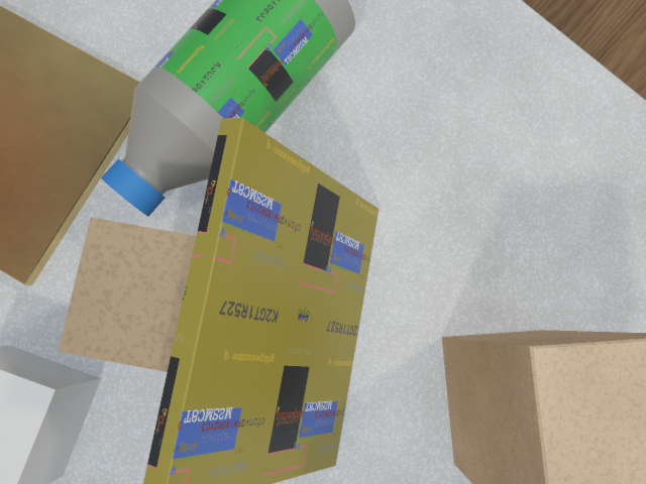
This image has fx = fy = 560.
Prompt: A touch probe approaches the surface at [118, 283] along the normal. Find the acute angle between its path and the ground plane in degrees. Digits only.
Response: 90

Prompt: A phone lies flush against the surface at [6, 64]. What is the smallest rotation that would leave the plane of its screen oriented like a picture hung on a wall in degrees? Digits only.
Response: 90

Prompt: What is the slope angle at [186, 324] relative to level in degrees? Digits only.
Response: 29

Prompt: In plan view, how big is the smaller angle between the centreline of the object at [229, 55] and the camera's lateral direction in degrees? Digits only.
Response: 50

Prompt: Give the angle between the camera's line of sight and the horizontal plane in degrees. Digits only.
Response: 82

